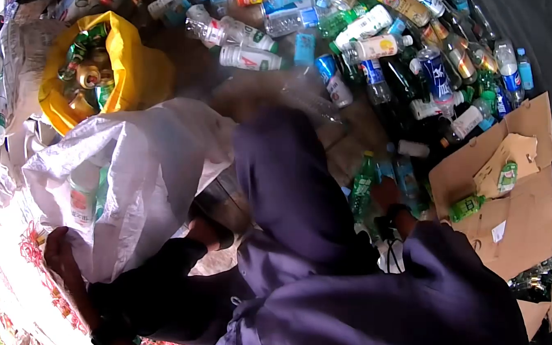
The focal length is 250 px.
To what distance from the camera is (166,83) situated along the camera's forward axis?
70.8cm

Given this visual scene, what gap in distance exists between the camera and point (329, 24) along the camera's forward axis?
665mm

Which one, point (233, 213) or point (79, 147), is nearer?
point (79, 147)

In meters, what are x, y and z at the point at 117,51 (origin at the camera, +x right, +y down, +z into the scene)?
(-0.412, -0.296, 0.495)

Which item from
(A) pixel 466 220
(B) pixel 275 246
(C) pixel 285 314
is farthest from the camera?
(A) pixel 466 220

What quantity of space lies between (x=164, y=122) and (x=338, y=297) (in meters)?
0.47

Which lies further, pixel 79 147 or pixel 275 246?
pixel 275 246

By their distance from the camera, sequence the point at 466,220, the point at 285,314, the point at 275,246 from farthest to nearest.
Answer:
1. the point at 466,220
2. the point at 275,246
3. the point at 285,314

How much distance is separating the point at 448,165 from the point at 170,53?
3.081 feet

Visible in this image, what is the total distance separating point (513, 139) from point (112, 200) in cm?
109.4

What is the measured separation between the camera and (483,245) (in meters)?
0.72

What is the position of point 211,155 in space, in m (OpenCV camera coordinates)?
(-0.166, -0.043, 0.632)

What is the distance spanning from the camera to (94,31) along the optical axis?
1.702 ft

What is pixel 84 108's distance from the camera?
21.68 inches

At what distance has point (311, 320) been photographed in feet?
0.82

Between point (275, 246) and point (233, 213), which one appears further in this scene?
point (233, 213)

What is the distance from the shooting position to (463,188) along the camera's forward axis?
0.67m

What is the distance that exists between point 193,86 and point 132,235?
518 millimetres

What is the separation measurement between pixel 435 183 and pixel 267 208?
58.3cm

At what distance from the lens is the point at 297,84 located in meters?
0.71

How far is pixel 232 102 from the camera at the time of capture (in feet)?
2.39

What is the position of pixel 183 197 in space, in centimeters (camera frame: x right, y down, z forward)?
(-20.1, 5.4, 52.2)

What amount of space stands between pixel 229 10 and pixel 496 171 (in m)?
1.06
